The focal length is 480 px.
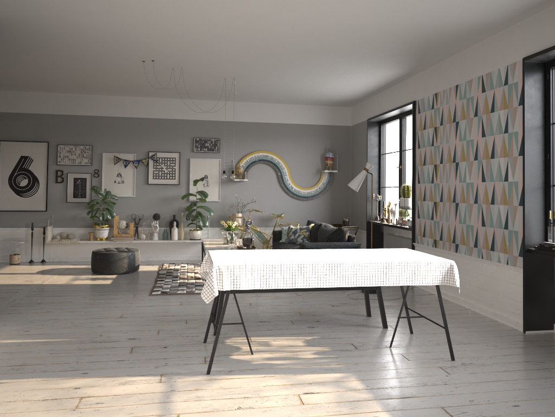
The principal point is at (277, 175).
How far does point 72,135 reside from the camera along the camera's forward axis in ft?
28.3

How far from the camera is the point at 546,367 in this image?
11.9 feet

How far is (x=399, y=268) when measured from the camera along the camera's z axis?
364cm

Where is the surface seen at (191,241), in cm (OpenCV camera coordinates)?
(-155, 119, 867)

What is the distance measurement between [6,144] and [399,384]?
309 inches

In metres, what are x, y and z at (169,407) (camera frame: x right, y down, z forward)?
(-0.65, 1.39, 2.89)

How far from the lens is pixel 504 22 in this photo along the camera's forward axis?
4737 mm

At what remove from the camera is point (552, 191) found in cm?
455

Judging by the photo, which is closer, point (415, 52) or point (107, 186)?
point (415, 52)

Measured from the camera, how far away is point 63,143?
8.61 meters

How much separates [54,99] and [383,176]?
19.9ft

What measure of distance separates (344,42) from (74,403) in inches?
170

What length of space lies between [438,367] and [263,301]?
8.20 feet

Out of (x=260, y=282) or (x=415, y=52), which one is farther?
(x=415, y=52)

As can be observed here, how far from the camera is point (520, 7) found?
436cm

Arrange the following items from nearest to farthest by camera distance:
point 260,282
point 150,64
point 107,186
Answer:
point 260,282 → point 150,64 → point 107,186

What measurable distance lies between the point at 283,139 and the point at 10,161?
4.92 metres

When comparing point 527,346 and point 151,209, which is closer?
point 527,346

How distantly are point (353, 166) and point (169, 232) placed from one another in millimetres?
3756

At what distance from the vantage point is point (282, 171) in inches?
366

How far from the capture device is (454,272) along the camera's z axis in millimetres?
3695

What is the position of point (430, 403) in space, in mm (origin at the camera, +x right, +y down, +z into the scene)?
(953, 1419, 2996)

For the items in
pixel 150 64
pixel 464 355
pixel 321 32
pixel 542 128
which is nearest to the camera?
pixel 464 355
